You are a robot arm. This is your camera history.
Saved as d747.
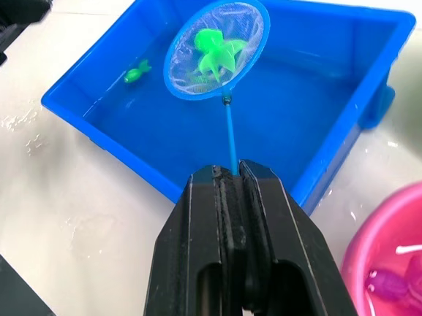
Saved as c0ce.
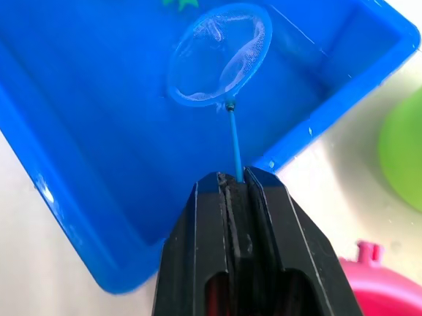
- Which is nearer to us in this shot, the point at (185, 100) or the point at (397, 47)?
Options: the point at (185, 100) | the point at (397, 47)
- the point at (397, 47)
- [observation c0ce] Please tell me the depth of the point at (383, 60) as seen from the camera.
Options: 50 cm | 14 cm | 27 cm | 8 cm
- 14 cm
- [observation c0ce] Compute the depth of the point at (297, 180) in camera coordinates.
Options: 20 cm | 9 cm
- 20 cm
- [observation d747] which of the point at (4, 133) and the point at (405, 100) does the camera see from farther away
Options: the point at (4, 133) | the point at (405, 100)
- the point at (4, 133)
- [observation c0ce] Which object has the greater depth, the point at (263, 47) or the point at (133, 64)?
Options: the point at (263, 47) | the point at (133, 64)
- the point at (133, 64)
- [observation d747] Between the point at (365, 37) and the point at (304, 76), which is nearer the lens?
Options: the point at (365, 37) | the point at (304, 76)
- the point at (365, 37)
